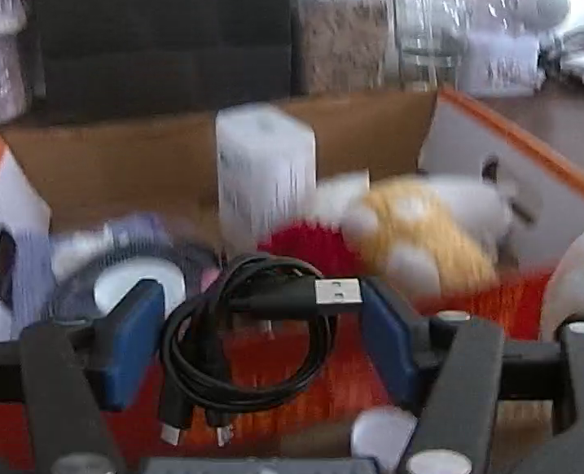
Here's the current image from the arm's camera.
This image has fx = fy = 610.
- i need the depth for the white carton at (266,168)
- Approximately 33.2 cm.
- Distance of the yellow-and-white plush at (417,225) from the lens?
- I'd estimate 31.1 cm.
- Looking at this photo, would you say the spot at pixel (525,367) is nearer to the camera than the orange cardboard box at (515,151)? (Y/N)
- Y
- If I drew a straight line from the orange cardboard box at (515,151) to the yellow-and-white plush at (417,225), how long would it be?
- About 11.1 cm apart.
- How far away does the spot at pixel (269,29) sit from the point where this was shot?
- Its depth is about 58.6 cm.
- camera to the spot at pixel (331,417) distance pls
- 25.7 cm from the camera.
